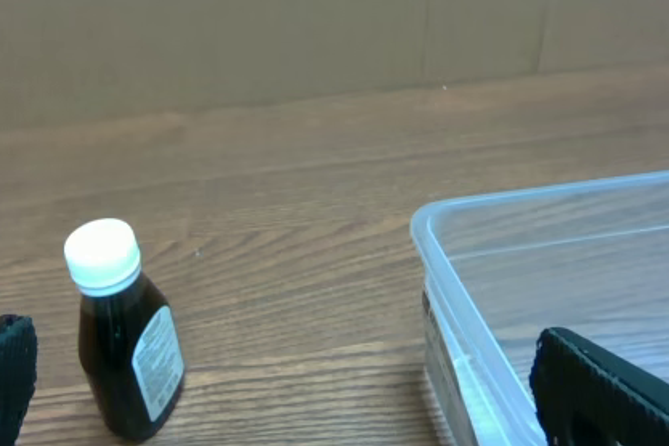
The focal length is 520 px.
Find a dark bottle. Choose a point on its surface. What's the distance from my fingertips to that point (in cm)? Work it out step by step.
Where the fingertips would meet: pixel (278, 346), depth ≈ 9.5 cm
Dark bottle: pixel (129, 350), depth ≈ 23.2 cm
Forward = object depth - fingertip depth = 23.2 - 9.5 = 13.7 cm
Right of the fingertips ≈ -6.8 cm
Down from the fingertips ≈ 5.0 cm
Total distance = √(forward² + right² + down²) = √(13.7² + (-6.8)² + 5.0²) = 16.1 cm
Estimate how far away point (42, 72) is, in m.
0.571
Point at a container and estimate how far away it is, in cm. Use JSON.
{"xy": [642, 259], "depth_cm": 29.0}
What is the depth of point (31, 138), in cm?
58.0
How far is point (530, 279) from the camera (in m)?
0.298
